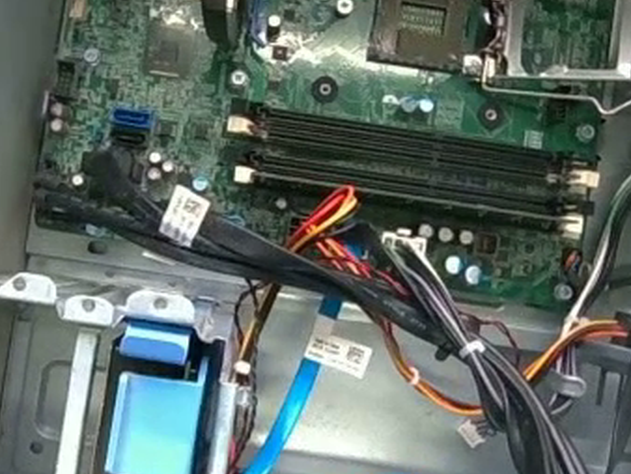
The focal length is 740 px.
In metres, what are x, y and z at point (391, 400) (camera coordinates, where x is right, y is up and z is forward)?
(0.035, -0.076, 0.350)

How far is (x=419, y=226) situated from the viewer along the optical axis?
32.8 centimetres

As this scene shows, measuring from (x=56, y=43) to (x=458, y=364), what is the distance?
0.23 metres

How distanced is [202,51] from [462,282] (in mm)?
155

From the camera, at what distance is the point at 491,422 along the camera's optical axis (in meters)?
0.28

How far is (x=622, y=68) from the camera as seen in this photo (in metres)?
0.32

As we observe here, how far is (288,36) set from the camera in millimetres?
332

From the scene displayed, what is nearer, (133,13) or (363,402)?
(133,13)

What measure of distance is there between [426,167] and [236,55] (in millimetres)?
98

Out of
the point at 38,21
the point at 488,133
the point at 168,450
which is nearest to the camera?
the point at 168,450

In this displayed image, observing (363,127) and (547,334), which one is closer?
(363,127)

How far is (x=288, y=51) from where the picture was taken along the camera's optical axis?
0.33 m

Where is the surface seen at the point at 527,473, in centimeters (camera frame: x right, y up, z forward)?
(6.9, -7.8, 25.0)

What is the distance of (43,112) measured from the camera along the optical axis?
0.31 metres

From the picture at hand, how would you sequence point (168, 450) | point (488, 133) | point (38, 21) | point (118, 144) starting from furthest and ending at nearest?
1. point (488, 133)
2. point (118, 144)
3. point (38, 21)
4. point (168, 450)

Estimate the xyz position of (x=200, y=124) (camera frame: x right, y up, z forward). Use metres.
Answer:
(-0.051, 0.050, 0.326)

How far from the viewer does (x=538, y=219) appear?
1.074 ft

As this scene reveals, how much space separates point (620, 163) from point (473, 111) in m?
0.07

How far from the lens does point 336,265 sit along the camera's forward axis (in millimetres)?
275

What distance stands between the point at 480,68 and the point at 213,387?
20.8 centimetres

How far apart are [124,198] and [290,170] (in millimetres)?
82

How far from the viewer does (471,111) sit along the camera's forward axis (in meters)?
0.34

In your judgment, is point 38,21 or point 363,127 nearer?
point 38,21
